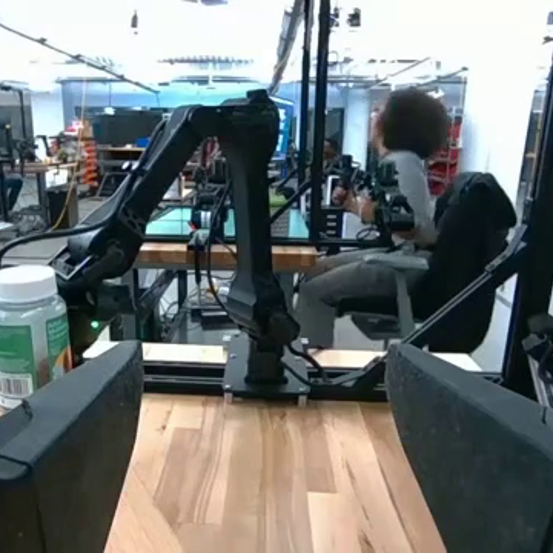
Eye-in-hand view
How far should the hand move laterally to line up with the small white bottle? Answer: Left 17.3 cm.
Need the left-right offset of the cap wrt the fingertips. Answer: Left 17.5 cm.
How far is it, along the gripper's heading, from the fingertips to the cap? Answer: About 27.2 cm.
